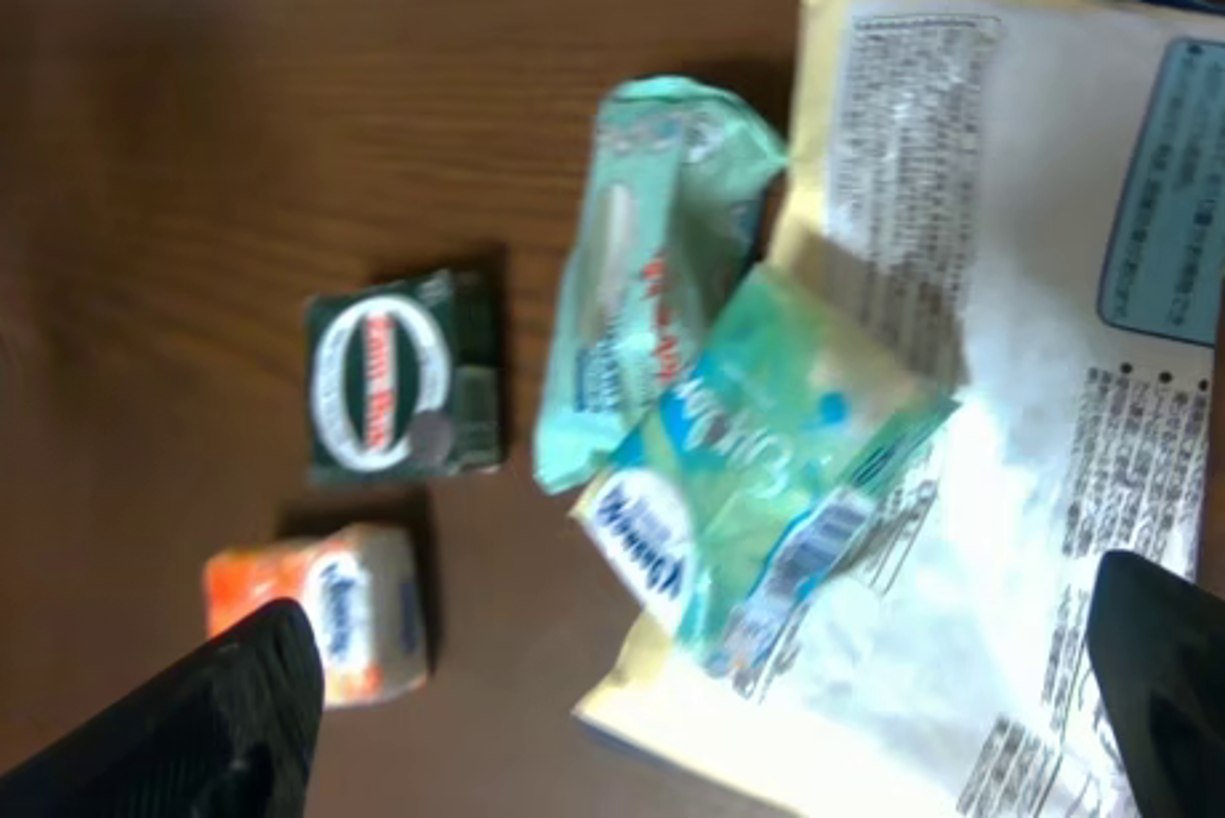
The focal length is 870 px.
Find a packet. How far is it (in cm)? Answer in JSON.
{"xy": [731, 502], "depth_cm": 17.1}
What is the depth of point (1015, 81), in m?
0.17
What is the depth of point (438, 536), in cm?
28.7
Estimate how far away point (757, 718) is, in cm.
18.8
